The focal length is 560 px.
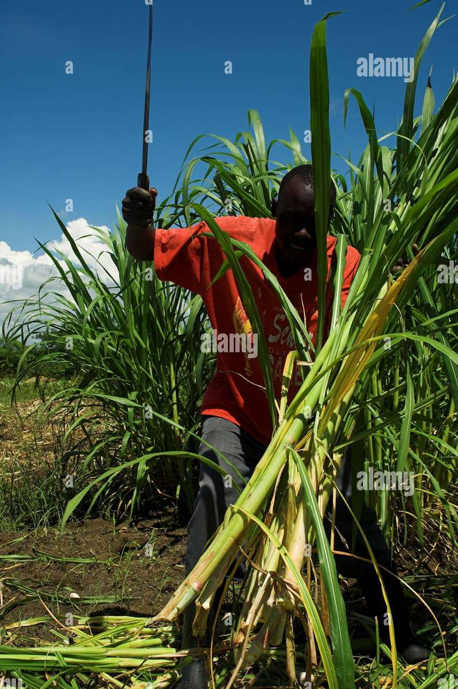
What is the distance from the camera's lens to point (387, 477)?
1666 mm

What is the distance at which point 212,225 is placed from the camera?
960mm

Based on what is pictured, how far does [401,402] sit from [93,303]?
1.11m

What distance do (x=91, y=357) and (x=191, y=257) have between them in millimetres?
868

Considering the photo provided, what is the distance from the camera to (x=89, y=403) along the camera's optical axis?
4027 millimetres

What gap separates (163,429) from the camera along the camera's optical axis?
2104 millimetres

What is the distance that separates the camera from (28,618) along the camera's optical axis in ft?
4.89

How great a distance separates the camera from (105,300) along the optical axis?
86.9 inches

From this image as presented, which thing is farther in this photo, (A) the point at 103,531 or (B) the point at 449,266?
(A) the point at 103,531

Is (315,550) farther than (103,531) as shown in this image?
No

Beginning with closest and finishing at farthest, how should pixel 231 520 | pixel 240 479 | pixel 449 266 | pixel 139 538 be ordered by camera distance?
pixel 231 520, pixel 240 479, pixel 449 266, pixel 139 538

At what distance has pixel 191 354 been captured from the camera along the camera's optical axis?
2.04 meters

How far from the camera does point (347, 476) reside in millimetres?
1262

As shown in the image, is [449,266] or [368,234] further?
[449,266]

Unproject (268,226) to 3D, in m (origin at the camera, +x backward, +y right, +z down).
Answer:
(-1.49, 0.11, -0.32)

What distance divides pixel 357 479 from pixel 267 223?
739 mm

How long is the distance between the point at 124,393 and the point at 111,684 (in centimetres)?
115

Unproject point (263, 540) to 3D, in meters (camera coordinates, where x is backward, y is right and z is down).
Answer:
(-0.90, 0.06, 0.31)

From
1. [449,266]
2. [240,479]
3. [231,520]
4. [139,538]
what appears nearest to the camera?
[231,520]

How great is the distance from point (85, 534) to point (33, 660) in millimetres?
794

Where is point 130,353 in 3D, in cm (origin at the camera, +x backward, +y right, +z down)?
(-211, -37, 3)

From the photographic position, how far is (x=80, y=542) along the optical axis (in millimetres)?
1929

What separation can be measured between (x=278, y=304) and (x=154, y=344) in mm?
869
